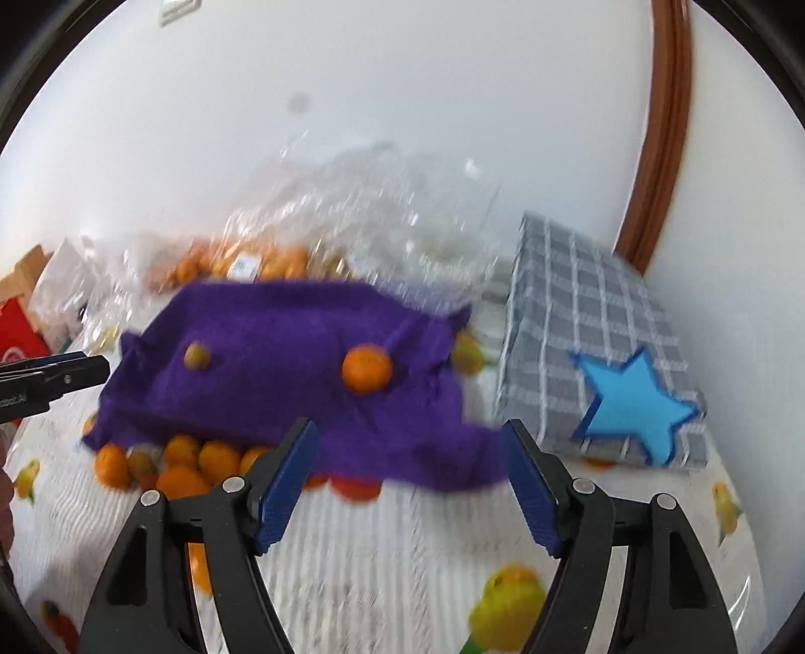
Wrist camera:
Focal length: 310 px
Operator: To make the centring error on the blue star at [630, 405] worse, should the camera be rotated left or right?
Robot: Left
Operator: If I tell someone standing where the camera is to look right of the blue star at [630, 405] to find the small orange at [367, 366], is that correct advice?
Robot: No
